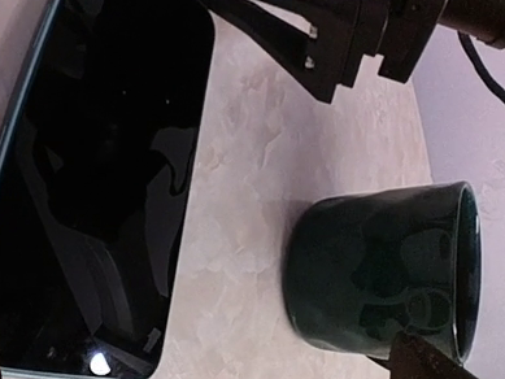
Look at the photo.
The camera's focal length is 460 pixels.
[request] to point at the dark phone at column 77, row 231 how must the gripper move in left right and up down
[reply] Move the gripper 34 mm to the left and 6 mm up.
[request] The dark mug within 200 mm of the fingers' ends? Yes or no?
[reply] yes
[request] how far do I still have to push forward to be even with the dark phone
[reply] Still 43 mm.
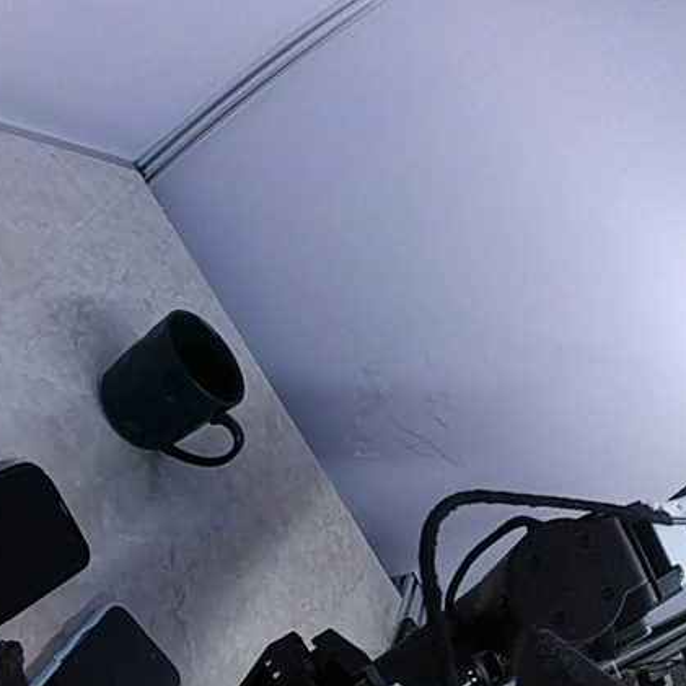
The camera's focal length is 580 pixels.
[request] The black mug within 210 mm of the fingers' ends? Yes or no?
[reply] no
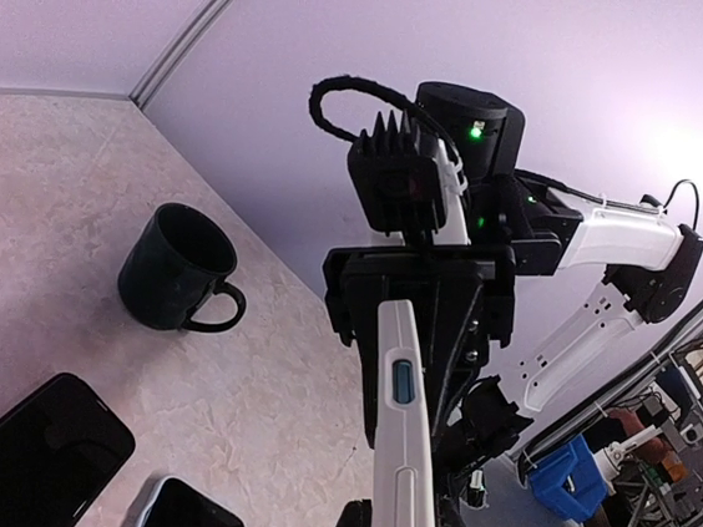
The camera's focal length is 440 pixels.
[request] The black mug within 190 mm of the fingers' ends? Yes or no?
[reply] no
